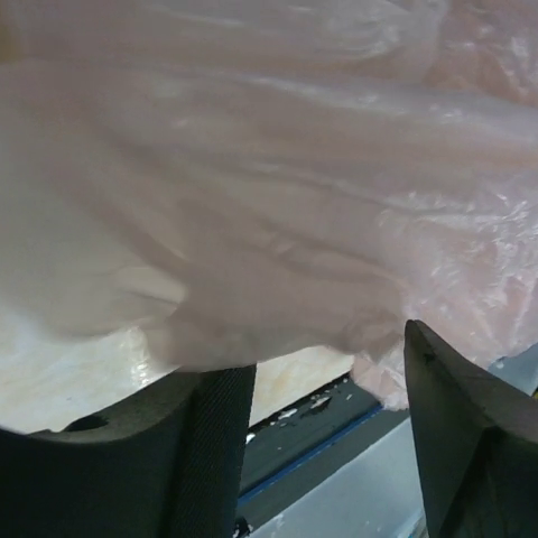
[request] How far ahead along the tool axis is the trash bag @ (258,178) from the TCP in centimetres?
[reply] Around 4.8cm forward.
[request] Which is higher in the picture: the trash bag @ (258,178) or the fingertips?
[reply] The trash bag @ (258,178) is higher in the picture.
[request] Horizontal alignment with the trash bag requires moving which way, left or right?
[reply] Hmm, left.
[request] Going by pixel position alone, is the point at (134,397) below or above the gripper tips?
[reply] In the image, the point at (134,397) is below the gripper tips.
